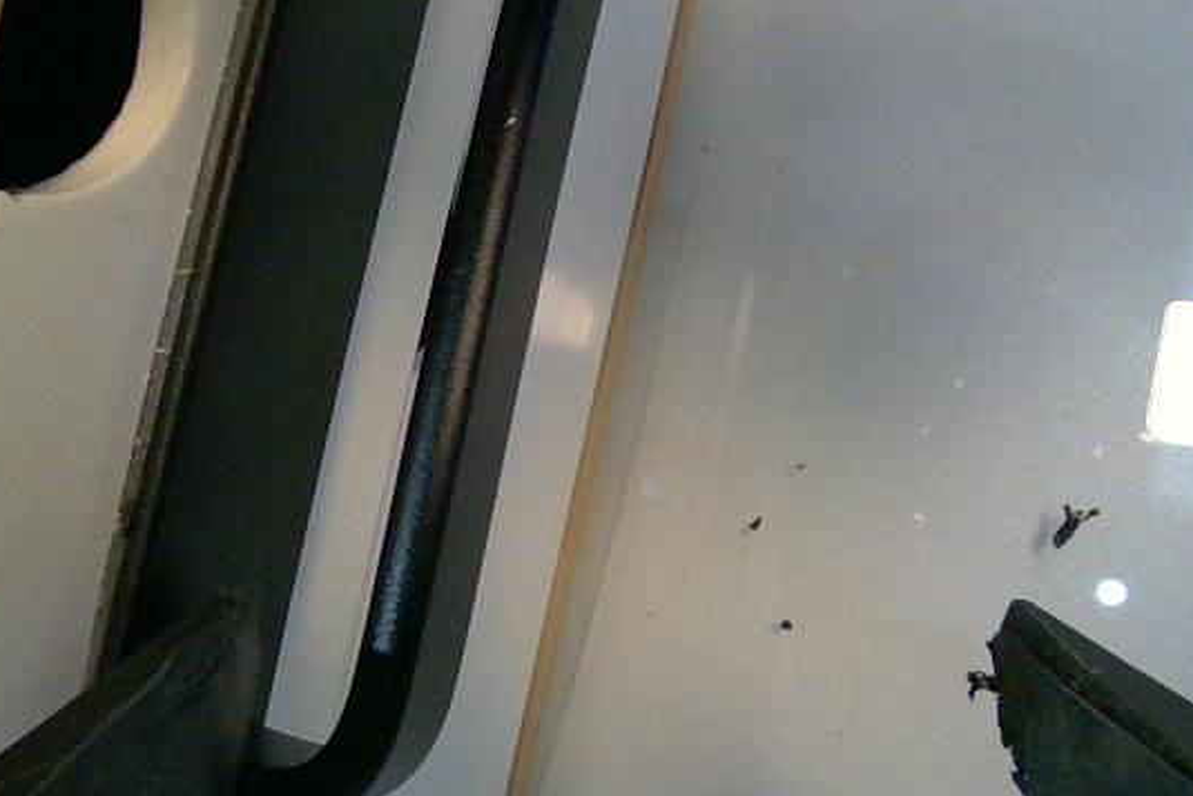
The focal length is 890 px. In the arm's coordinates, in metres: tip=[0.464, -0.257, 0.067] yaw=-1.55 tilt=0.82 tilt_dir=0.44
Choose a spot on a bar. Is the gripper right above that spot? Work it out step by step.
Bar: at (462, 335)
Where the gripper would land: (791, 624)
Error right in the image ≈ -0.010 m
Error up in the image ≈ 0.029 m
Image right, in the arm's axes = (cos(yaw), sin(yaw)) = (cos(-1.55), sin(-1.55)) = (0.021, -1.000)
Image up, in the arm's axes = (-sin(yaw), cos(yaw)) = (1.000, 0.021)
Move = error right × image right + error up × image up = -0.010 × (0.021, -1.000) + 0.029 × (1.000, 0.021) = (0.029, 0.011) m
New position = tip + move = (0.464, -0.257) + (0.029, 0.011) = (0.493, -0.246) m
Length of the move = √(0.029² + 0.011²) = 0.031 m
Lined up (within 0.02 m)? 0.031 ≥ 0.02, so no
